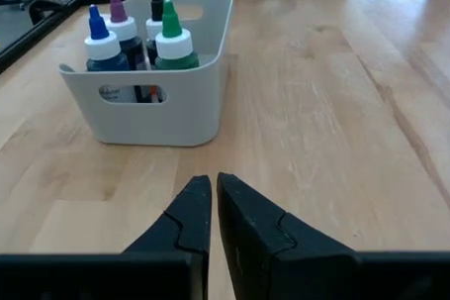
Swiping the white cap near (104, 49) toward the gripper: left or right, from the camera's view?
right
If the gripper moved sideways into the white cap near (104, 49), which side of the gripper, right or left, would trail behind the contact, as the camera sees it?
right
